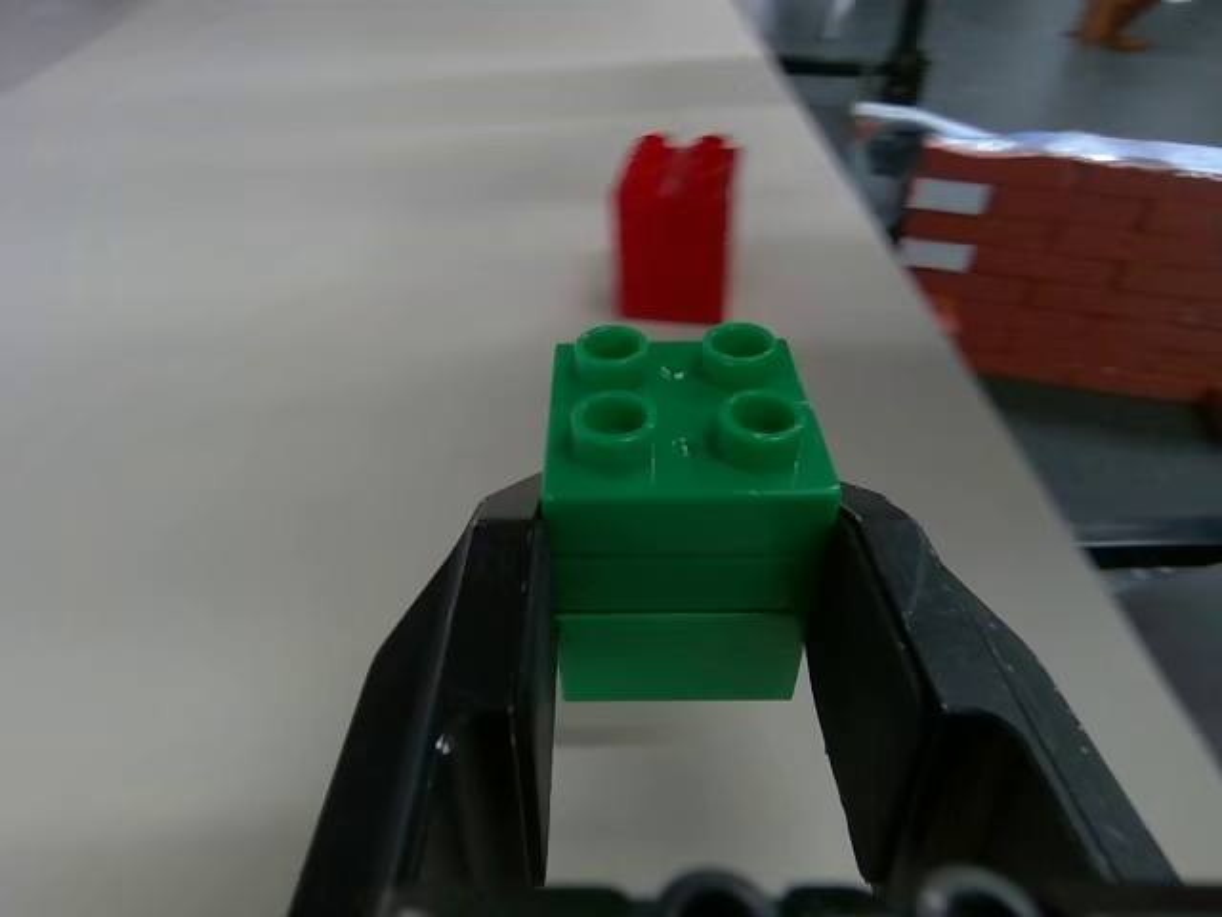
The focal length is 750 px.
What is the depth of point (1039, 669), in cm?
6.5
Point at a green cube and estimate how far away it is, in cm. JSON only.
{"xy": [688, 476], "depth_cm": 8.1}
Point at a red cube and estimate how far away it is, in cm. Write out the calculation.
Pixel: (673, 226)
Endpoints: (666, 322), (678, 146)
Span in the image = √((678 - 666)² + (322 - 146)²) = 176 px
Real span ≈ 4.6 cm
Distance = focal length × real span / span in the image = 750 × 4.6 / 176 = 19.6 cm
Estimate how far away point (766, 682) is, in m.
0.10
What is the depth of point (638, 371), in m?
0.09
